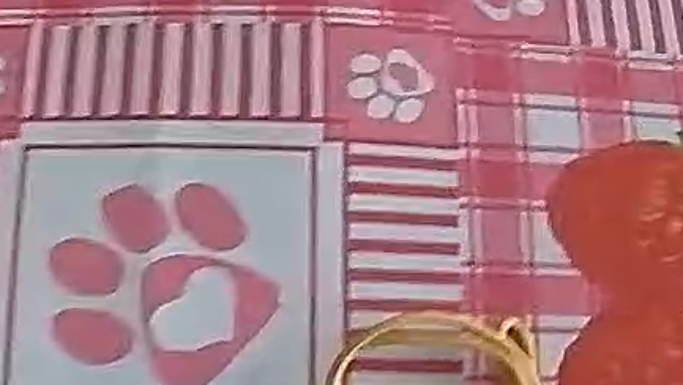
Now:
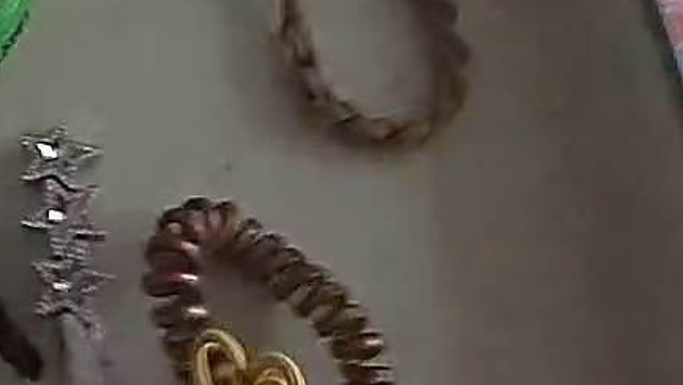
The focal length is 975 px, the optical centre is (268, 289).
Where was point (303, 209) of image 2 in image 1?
out of view
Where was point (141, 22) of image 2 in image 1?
out of view
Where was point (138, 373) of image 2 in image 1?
out of view
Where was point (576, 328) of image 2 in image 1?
out of view
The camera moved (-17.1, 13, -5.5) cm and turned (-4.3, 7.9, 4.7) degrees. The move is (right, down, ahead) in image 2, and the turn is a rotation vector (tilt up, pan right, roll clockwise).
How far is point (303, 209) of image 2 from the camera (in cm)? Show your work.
Match in image 1: out of view, so can't triangulate
Estimated depth ≈ 21.2 cm
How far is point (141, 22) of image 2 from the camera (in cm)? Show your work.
Match in image 1: out of view, so can't triangulate
Estimated depth ≈ 21.3 cm
